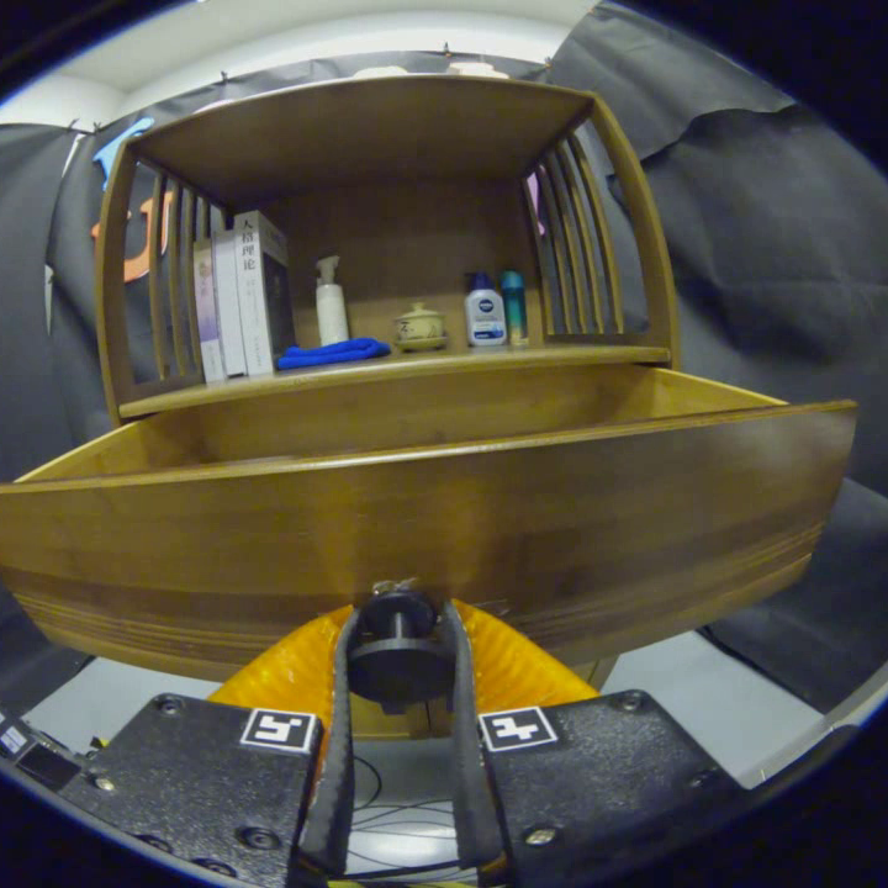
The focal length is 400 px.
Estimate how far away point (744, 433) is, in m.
0.13
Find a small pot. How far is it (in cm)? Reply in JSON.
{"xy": [416, 328], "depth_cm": 55.9}
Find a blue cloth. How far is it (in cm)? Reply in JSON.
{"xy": [355, 349], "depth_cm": 50.3}
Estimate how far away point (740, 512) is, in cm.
14.3
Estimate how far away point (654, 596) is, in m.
0.15
